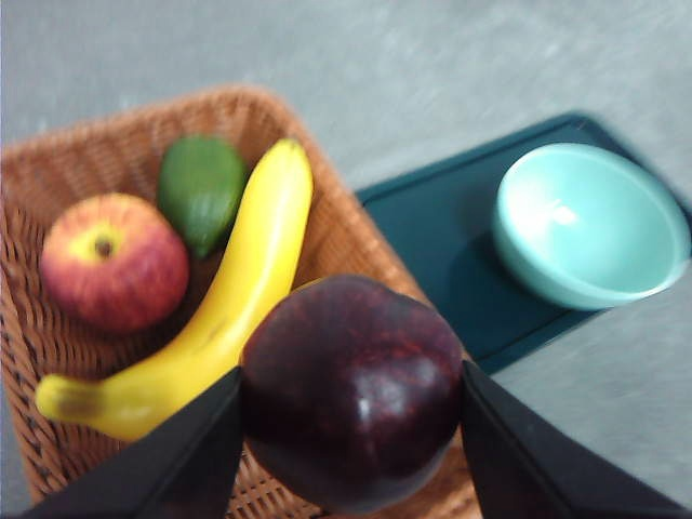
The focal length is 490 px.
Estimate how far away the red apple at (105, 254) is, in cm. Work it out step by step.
Physical span ≈ 7.4 cm
Opposite edges: (69, 208), (159, 322)
Apparent span = √((159 − 69)² + (322 − 208)²) = 145 px
Distance from the camera = focal length × physical span / apparent span = 490 × 7.4 / 145 = 25.0 cm
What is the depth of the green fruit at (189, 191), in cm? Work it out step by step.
Physical span ≈ 4.7 cm
Opposite edges: (158, 182), (237, 207)
Apparent span = √((237 − 158)² + (207 − 182)²) = 83 px
Distance from the camera = focal length × physical span / apparent span = 490 × 4.7 / 83 = 27.7 cm
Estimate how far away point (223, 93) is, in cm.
32.4
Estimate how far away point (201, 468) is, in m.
0.091
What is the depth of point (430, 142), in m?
0.416
